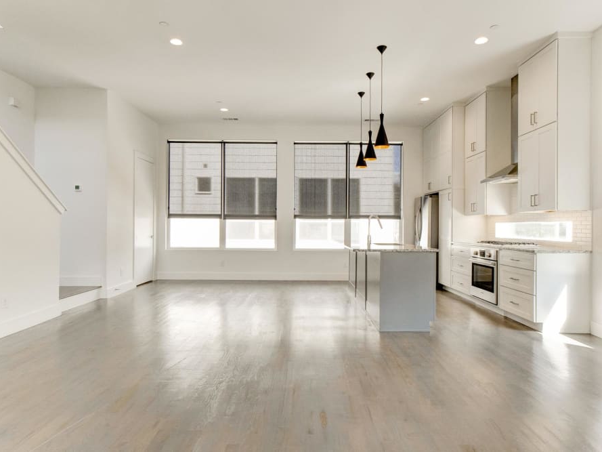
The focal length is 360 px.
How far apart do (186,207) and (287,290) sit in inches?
116

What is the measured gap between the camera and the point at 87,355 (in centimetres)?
317

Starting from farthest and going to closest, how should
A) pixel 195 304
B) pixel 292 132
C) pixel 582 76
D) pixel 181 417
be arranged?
pixel 292 132
pixel 195 304
pixel 582 76
pixel 181 417

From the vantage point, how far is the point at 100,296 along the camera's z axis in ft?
18.6

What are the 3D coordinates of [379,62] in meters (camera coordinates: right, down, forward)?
(1.01, -2.10, 4.56)

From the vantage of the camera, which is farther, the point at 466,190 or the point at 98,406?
the point at 466,190

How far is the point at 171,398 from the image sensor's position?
7.68ft

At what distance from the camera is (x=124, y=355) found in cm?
316

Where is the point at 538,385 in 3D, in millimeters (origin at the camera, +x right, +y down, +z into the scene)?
(1697, 1140, 2491)

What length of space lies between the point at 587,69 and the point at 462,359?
11.2 ft

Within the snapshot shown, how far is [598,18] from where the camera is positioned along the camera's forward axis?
347 centimetres

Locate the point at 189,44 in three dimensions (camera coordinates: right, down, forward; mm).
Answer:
(-1283, -2104, 4194)

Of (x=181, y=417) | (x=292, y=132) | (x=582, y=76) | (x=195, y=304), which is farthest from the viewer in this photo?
(x=292, y=132)

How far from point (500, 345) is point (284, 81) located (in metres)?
4.35

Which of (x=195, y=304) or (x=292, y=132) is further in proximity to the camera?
(x=292, y=132)

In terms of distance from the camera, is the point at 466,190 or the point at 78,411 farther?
the point at 466,190

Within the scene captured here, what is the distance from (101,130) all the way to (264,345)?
176 inches

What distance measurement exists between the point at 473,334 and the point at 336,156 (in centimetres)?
475

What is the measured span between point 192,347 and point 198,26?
3.27 metres

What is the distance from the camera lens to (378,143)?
417 centimetres

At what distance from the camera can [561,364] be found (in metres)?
2.89

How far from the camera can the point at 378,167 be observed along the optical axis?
755 centimetres

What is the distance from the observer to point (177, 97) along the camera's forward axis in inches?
237
